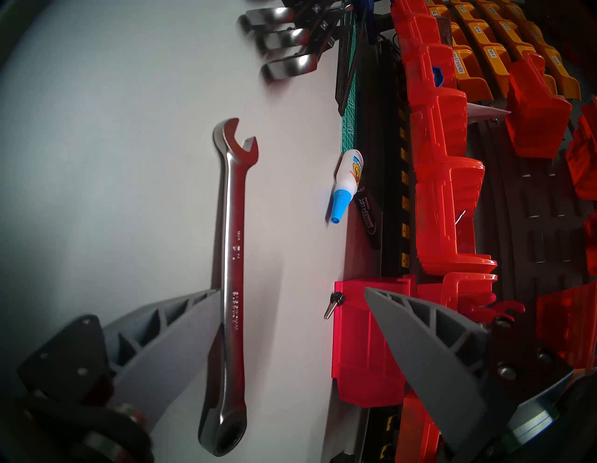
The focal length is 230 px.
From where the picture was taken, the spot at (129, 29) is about 2.8 inches away.
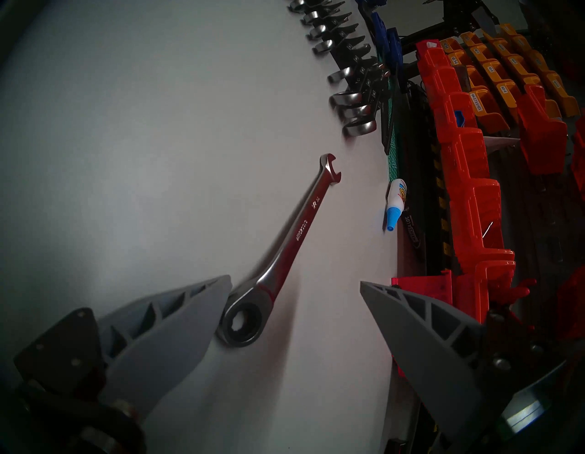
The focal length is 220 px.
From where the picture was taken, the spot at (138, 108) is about 3.6 inches away.
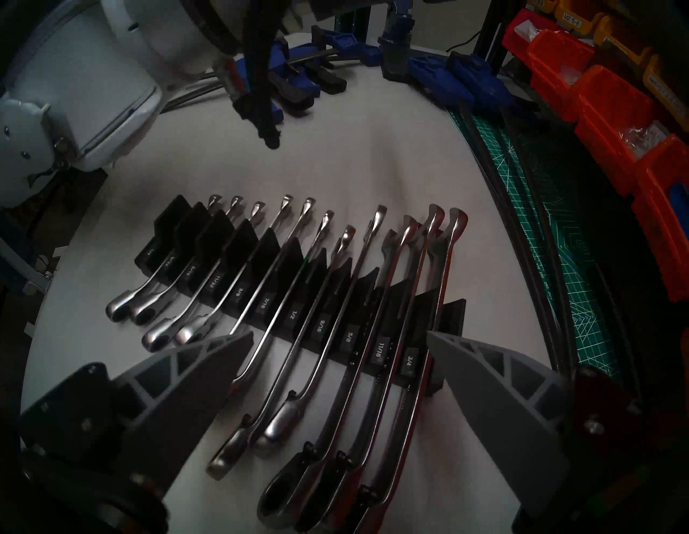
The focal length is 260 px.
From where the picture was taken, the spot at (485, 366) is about 2.8 inches away.
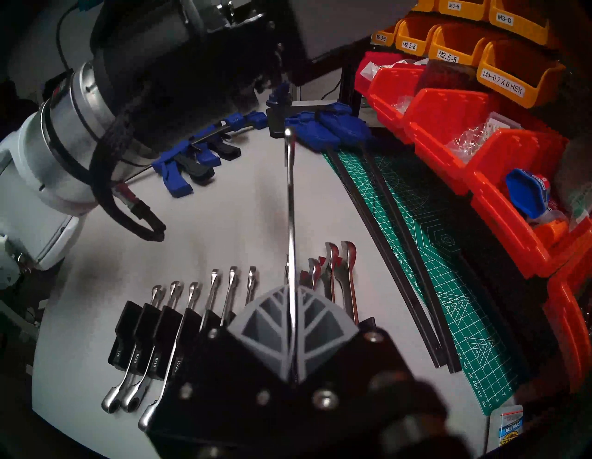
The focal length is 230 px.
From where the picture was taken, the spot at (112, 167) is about 3.3 inches away.
